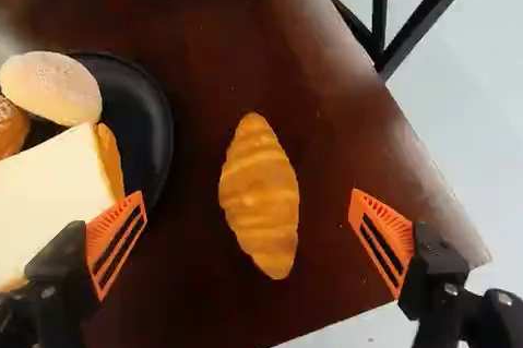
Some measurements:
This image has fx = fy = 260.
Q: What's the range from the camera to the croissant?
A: I'd estimate 205 millimeters.
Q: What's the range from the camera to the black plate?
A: I'd estimate 281 millimeters.
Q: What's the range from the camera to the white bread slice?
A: I'd estimate 214 millimeters.
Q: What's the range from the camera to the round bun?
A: I'd estimate 242 millimeters.
